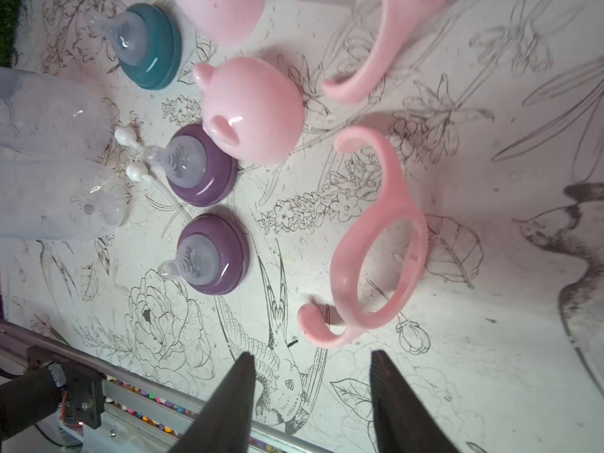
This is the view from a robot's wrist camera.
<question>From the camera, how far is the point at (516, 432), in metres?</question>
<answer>Somewhere near 0.144 m.</answer>
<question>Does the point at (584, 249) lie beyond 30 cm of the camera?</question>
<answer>No</answer>
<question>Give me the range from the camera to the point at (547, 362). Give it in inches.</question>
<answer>Its depth is about 5.3 in.</answer>
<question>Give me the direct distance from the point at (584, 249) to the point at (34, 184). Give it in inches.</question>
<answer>It's about 16.3 in.</answer>
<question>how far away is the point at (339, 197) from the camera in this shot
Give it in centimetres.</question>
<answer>I'd estimate 18.3 cm.</answer>
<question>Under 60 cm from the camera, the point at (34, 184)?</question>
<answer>Yes</answer>
